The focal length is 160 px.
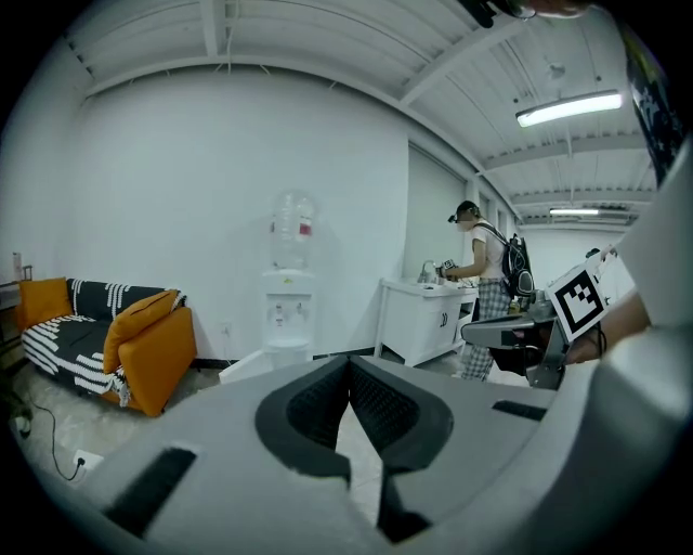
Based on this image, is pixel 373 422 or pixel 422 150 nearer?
pixel 373 422

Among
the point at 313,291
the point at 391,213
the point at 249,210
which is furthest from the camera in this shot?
the point at 391,213

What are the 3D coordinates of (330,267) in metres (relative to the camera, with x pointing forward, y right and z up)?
(1.323, -0.134, 0.083)

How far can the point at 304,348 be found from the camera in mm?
913

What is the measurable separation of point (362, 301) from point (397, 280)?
0.451 metres

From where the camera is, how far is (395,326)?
54.80 inches

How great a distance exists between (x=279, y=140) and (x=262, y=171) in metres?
0.319

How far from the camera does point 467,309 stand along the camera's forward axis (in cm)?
155.3

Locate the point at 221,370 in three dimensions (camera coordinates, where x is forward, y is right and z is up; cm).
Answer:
(105.0, -104.1, -77.0)

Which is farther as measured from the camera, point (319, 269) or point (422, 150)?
point (422, 150)

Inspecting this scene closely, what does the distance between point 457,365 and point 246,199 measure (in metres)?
2.425

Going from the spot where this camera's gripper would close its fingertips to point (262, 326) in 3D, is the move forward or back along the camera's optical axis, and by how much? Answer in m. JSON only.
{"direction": "forward", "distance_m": 0.716}

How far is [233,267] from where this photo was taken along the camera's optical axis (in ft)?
3.387

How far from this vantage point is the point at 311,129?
1104 millimetres

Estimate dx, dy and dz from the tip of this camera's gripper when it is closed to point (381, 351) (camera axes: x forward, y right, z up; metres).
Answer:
(1.462, 0.344, -0.709)

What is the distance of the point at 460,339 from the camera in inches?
59.22

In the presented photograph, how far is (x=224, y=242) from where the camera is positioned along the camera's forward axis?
988 mm

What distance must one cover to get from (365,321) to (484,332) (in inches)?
54.43

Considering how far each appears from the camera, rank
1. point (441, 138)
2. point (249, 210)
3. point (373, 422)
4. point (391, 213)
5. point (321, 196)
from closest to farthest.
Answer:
point (373, 422) → point (249, 210) → point (321, 196) → point (391, 213) → point (441, 138)

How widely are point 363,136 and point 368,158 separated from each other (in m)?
0.259

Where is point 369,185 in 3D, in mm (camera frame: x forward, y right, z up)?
(1383, 207, 842)

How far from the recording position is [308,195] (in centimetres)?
90.7

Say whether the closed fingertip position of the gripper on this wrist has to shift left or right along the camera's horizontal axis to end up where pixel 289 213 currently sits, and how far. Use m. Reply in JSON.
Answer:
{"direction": "left", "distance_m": 0.337}

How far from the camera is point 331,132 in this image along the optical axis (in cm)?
117.6

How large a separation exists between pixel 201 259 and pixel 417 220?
2.170m

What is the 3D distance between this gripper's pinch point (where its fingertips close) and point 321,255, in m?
1.209
